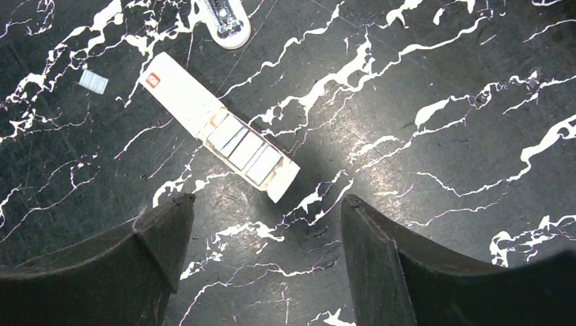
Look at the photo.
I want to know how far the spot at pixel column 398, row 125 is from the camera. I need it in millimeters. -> 234 mm
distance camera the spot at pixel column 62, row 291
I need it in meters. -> 0.060 m
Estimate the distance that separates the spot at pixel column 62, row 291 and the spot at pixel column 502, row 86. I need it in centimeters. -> 25.9 cm
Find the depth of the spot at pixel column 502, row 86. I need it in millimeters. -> 228 mm
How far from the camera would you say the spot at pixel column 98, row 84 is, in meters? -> 0.249 m
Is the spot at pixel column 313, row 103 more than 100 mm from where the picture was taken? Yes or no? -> yes
